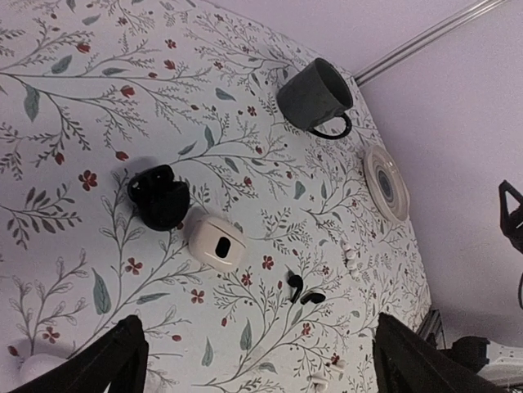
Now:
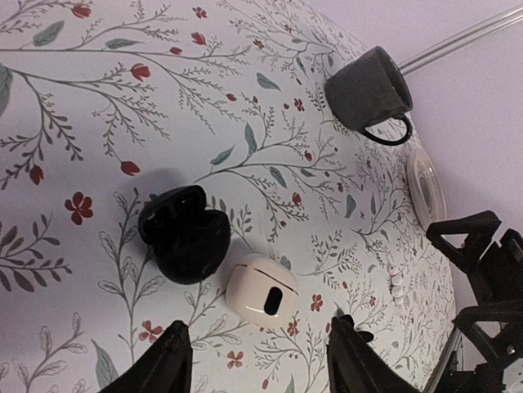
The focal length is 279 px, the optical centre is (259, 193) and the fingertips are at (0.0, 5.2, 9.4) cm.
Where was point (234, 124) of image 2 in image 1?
[197, 127]
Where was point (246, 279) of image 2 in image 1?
[202, 230]
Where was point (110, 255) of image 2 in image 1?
[108, 211]
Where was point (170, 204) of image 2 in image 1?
[148, 176]
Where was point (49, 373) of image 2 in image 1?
[60, 292]
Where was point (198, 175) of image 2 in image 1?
[169, 161]
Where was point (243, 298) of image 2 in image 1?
[201, 245]
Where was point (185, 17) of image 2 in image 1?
[159, 48]
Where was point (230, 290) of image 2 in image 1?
[191, 240]
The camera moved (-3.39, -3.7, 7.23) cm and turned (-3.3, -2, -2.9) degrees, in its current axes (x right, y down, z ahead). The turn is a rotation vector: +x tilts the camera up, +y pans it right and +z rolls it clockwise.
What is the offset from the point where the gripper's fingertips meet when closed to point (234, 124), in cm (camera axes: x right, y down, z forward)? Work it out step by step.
Match in image 1: (197, 127)
Lens distortion: too large to triangulate
Estimated depth ≈ 22.1 cm
Right of the camera = (x − centre x) × depth ÷ focal length = (234 − 259) × 22.1 ÷ 279 = -2.0 cm
Down from the camera = (y − centre y) × depth ÷ focal length = (124 − 193) × 22.1 ÷ 279 = -5.5 cm
Offset = (right, down, depth) − fingertips = (-2.0, -5.5, 22.1) − (0.0, 5.2, 9.4) = (-2.0, -10.7, 12.7) cm
Between the fingers? no
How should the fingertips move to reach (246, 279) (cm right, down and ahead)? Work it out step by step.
Match in image 1: (202, 230)
Lens distortion: small
Corrected for the turn = (202, 230) rotated by (3.3, 2, 2.9) degrees = (211, 211)
Parallax in y = 211 − 279 = -68 px
Pixels from centre = 211 − 193 = 18 px
Depth = (focal length × move down − pixels from centre × move ahead) ÷ parallax = (279 × (-3.7) − 18 × 7.23) ÷ (-68) = (-1032.3 − 130.14) ÷ (-68) = -1162.44 ÷ (-68) = 17.1 cm
Right of the camera ≈ -0.8 cm
Down from the camera ≈ 5.5 cm
Offset = (right, down, depth) − fingertips = (-0.8, 5.5, 17.1) − (0.0, 5.2, 9.4) = (-0.8, 0.3, 7.7) cm
Between the fingers? no
